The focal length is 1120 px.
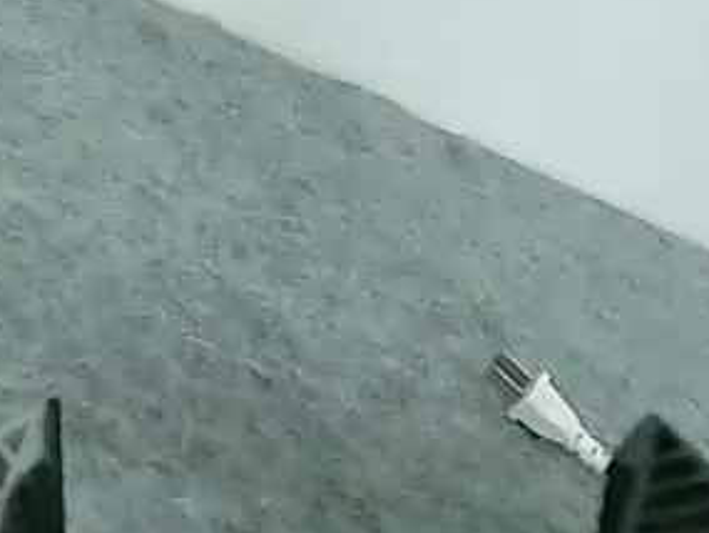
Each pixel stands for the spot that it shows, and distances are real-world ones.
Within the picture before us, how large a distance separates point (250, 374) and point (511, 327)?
0.16 meters

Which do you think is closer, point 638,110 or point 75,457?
point 75,457

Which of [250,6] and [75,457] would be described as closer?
[75,457]

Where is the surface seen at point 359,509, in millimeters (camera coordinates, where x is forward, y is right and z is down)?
(326, 1, 69)

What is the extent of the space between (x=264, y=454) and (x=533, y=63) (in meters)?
0.32

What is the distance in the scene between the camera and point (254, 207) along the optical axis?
0.41 m

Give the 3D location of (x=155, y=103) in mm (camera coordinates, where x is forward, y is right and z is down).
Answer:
(412, -74, -61)

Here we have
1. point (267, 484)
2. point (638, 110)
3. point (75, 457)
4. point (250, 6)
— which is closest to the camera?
point (75, 457)

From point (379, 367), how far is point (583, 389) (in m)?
0.12

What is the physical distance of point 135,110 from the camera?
399mm

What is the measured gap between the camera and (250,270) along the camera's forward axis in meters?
0.38

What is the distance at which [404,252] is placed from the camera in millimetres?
456

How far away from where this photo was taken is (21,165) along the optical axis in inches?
13.04

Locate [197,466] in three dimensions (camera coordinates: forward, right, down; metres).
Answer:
(0.294, -0.041, 0.053)

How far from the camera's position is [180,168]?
1.287 feet

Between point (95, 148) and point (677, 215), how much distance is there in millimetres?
409

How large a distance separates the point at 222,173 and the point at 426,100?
184 mm

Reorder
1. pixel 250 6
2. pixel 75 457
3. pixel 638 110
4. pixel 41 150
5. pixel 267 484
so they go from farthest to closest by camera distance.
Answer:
pixel 638 110 > pixel 250 6 > pixel 41 150 > pixel 267 484 > pixel 75 457

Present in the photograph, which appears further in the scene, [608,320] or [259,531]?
[608,320]

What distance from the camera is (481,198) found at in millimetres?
540

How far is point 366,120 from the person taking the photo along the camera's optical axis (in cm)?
52.0

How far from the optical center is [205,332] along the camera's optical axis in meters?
0.34

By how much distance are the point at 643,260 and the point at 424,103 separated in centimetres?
14.5
